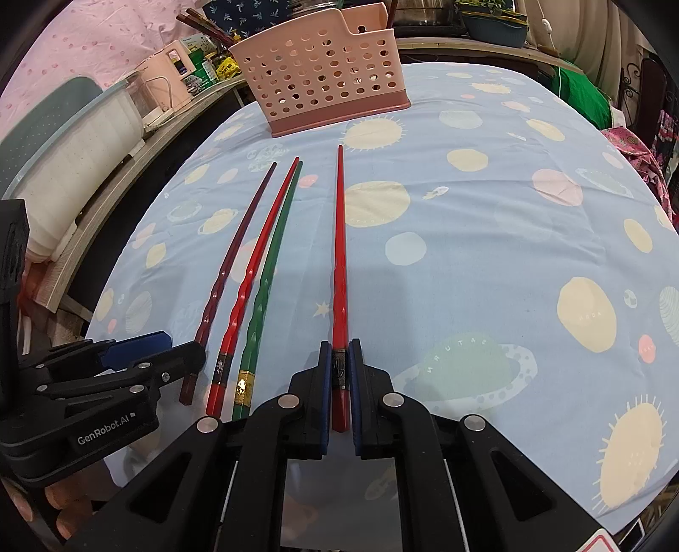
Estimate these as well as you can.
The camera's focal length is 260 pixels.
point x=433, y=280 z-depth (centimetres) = 13.8
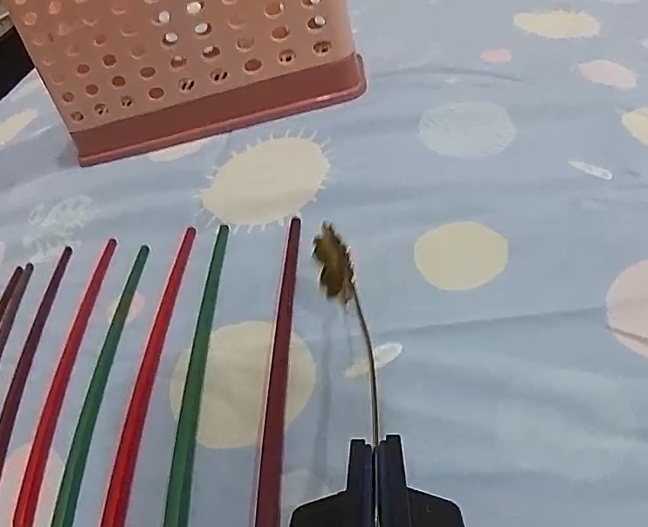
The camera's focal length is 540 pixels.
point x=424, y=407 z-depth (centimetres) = 16.0
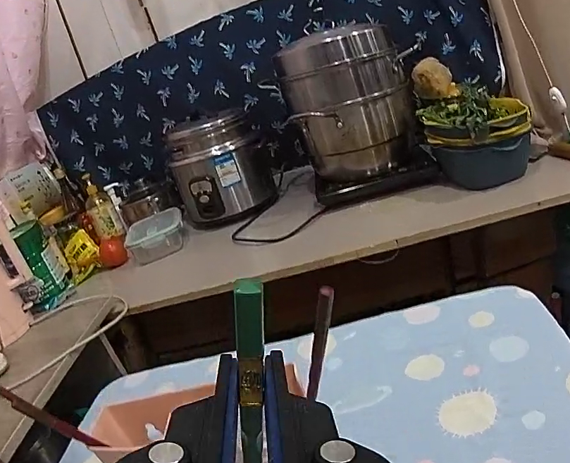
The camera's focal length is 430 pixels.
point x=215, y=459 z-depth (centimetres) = 7.6
